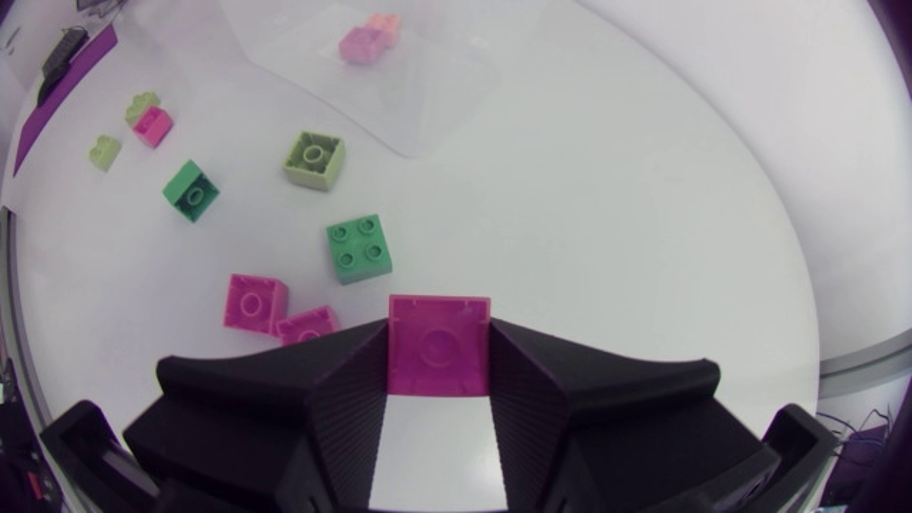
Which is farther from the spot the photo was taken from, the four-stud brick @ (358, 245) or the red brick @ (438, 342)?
The four-stud brick.

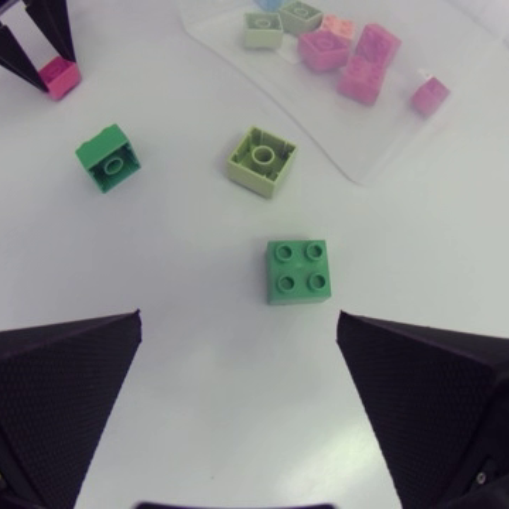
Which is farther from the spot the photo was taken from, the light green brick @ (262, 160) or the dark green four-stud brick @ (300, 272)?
The light green brick.

